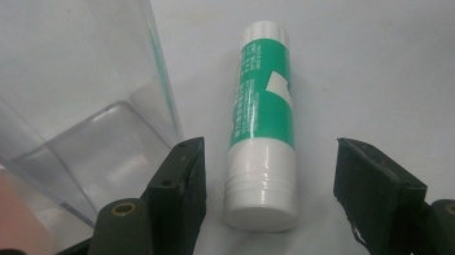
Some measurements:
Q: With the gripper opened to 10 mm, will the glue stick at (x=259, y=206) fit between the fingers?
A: no
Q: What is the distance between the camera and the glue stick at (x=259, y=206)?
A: 87 mm
